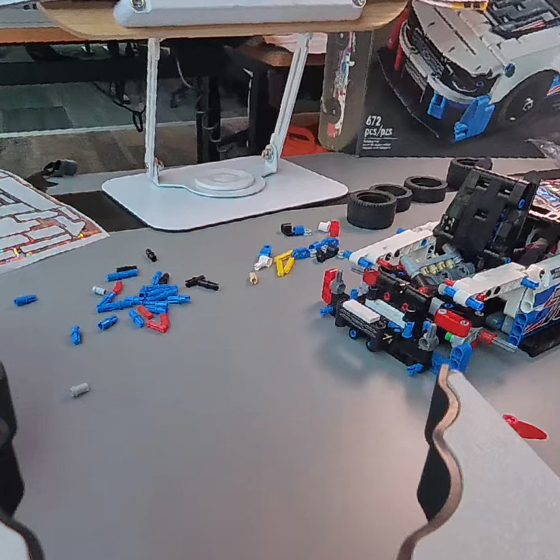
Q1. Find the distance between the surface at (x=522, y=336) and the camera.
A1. 36.1 centimeters.

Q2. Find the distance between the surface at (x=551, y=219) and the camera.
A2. 37.4 centimeters.

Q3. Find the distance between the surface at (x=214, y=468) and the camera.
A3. 24.9 centimeters.

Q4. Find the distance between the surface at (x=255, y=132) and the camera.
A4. 225.7 centimeters.

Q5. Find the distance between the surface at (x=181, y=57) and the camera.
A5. 182.0 centimeters.

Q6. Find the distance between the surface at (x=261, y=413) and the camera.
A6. 28.8 centimeters.

